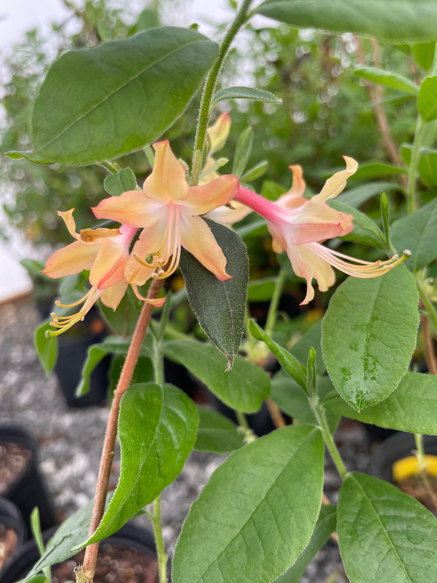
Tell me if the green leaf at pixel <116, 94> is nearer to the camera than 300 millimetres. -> yes
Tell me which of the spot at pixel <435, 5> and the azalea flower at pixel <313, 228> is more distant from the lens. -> the azalea flower at pixel <313, 228>
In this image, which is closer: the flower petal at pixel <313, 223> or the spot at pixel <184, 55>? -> the spot at pixel <184, 55>
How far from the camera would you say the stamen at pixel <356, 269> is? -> approximately 212 millimetres
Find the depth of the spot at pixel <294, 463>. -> approximately 212 millimetres
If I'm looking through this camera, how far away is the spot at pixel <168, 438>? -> approximately 204 millimetres
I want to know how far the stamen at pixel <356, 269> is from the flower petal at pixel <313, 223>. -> approximately 29 millimetres
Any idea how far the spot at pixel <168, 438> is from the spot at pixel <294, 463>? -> approximately 46 millimetres
